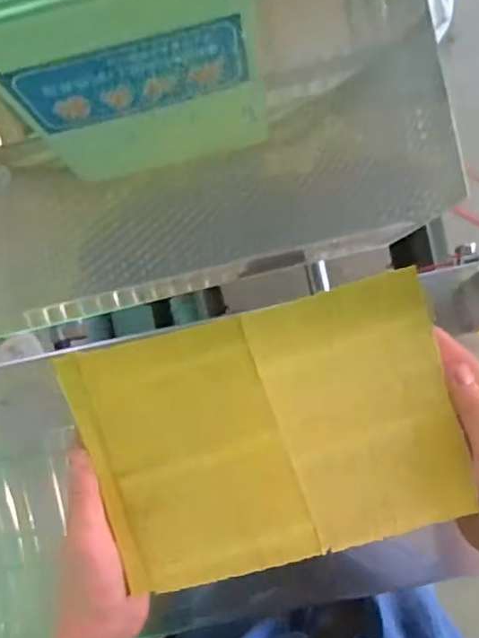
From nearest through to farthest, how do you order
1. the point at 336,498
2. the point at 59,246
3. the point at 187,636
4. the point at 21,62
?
the point at 336,498, the point at 187,636, the point at 21,62, the point at 59,246

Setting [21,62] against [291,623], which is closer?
[291,623]

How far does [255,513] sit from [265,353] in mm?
102

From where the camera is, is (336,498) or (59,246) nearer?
(336,498)

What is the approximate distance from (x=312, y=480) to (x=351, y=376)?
0.229 feet

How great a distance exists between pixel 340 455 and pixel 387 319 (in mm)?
89

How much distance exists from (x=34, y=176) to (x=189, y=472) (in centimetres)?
88.6

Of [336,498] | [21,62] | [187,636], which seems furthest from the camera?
[21,62]

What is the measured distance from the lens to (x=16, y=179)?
43.45 inches

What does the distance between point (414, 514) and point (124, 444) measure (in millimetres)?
190

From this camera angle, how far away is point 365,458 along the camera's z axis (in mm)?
348

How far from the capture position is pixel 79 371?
0.364 m

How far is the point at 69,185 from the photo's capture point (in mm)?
1148

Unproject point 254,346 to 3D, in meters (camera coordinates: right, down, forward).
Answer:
(0.010, 0.021, 0.368)

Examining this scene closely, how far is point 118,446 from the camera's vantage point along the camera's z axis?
36.4 centimetres

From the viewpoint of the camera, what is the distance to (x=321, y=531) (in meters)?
0.347

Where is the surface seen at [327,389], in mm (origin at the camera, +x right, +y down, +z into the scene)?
(56, 47, 358)

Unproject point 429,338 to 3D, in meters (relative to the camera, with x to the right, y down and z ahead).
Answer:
(0.118, 0.015, 0.358)

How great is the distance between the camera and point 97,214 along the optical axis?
3.875 ft

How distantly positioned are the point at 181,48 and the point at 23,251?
625 millimetres

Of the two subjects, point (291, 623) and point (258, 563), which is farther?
point (291, 623)

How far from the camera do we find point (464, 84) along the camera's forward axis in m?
1.257

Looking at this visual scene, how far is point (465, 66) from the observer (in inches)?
49.59
